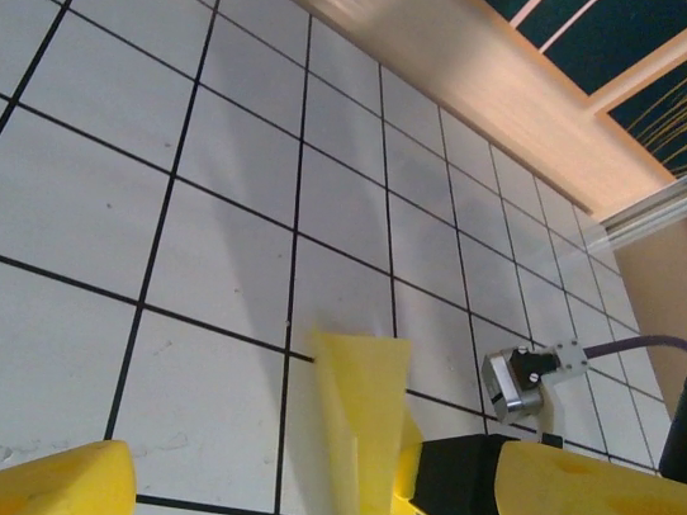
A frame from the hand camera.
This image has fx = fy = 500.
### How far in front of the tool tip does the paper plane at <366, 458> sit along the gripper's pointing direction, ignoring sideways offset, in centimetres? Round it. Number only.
15

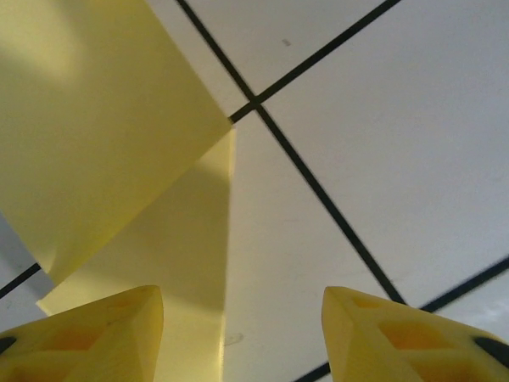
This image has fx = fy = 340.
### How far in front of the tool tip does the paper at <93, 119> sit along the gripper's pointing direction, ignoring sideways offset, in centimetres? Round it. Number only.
4

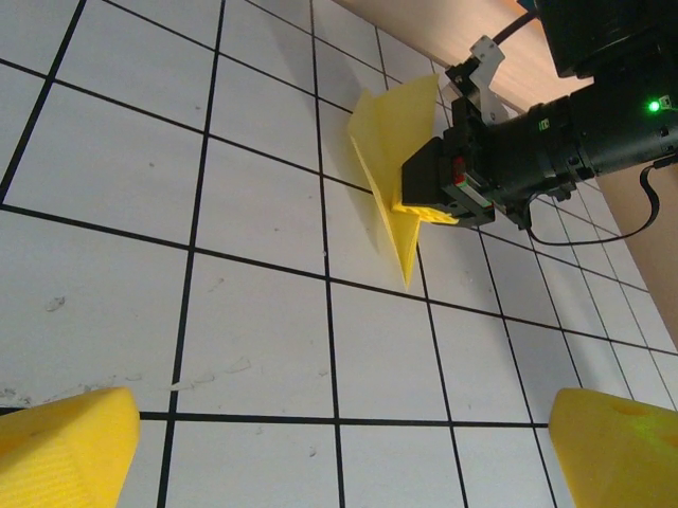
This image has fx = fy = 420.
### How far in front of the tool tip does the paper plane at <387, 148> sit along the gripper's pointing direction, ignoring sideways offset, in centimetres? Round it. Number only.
33

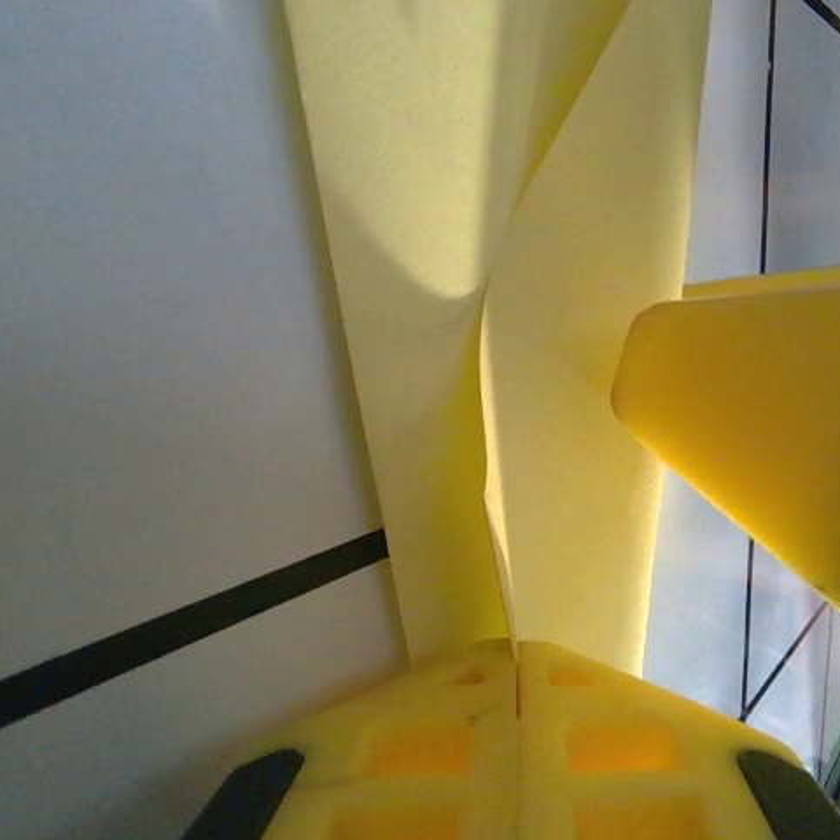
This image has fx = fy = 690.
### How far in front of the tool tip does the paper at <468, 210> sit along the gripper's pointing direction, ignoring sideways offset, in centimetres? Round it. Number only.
2

